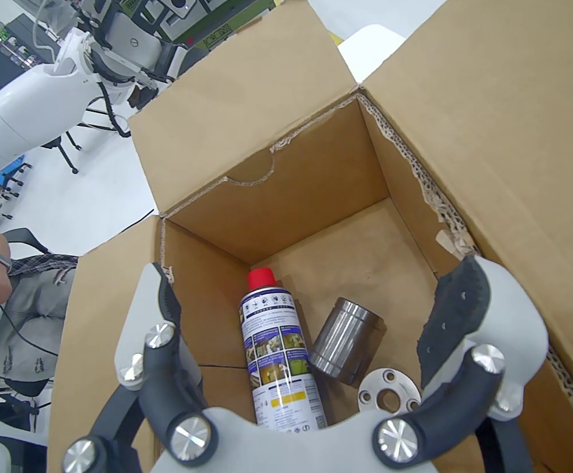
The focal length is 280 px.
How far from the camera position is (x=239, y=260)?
0.382 meters

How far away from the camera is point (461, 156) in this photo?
5.63 inches

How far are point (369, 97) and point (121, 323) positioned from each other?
0.279 m

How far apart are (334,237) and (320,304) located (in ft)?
0.292

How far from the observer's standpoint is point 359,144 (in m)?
0.267

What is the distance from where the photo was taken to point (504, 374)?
0.060 m

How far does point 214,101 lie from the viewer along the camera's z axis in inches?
10.85

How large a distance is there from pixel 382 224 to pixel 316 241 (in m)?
0.089

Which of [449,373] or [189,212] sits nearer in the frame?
[449,373]

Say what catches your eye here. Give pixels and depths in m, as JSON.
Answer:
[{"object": "dark metal cylinder", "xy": [345, 340], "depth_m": 0.251}, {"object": "red-capped spray can", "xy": [283, 347], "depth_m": 0.263}, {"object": "round flanged disc", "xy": [389, 393], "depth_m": 0.241}]

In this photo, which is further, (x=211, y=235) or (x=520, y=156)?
(x=211, y=235)

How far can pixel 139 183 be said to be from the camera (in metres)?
1.955

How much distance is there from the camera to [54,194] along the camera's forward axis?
8.488 feet

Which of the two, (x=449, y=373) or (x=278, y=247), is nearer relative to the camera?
(x=449, y=373)

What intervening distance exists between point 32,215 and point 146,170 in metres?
3.220

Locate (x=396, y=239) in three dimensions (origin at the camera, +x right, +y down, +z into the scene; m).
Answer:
(0.127, 0.004, 0.312)

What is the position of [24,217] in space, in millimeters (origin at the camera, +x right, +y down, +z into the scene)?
(-2547, -186, 2685)

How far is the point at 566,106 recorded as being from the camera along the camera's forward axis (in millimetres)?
112
